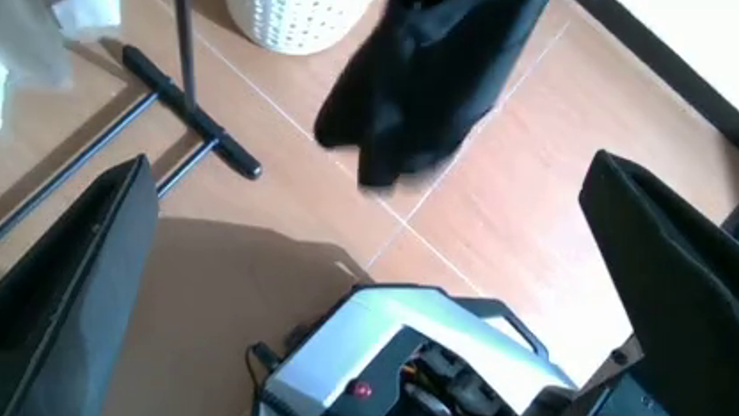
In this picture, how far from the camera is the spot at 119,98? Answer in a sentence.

Its depth is about 4.0 ft.

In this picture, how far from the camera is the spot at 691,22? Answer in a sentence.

Its depth is about 4.9 ft.

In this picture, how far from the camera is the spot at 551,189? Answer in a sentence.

Its depth is about 4.8 ft.

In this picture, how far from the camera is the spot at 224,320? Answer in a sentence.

Its depth is about 3.9 ft.

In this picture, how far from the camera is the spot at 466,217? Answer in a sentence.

Its depth is about 4.5 ft.

